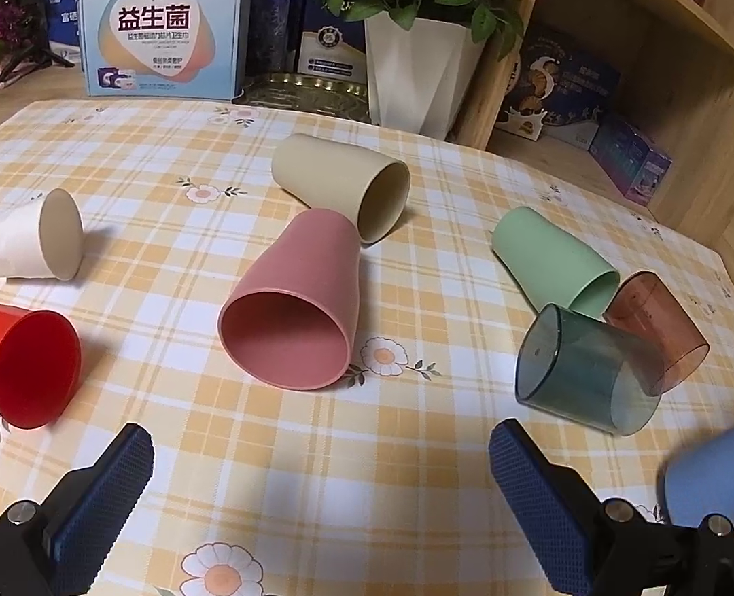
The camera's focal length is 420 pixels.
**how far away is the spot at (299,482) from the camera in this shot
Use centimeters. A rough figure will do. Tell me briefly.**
Maybe 20 centimeters.

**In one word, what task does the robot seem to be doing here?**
Tidying

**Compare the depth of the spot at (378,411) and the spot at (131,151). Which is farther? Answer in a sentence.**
I'd go with the spot at (131,151).

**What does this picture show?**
Several cups in different colours lie on their sides on a table with a checked, flowered cloth, in front of a gripper, with boxes and a potted plant behind them.

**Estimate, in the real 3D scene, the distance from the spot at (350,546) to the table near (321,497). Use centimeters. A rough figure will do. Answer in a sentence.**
The distance is about 3 centimeters.

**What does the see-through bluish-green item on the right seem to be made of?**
It seems to be made of clear tinted plastic.

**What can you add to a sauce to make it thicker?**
Cornstarch or flour

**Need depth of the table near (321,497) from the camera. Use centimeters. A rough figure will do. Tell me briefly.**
Depth: 19 centimeters.

